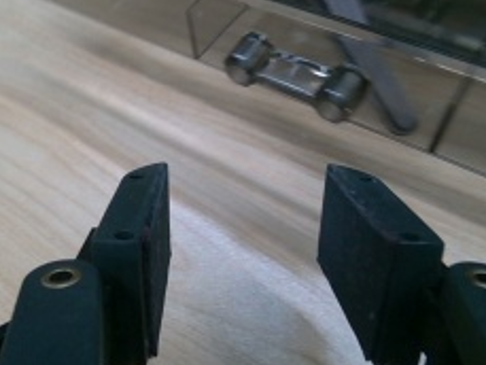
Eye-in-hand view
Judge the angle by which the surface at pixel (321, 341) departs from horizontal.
0°

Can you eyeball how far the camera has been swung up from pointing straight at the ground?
37°

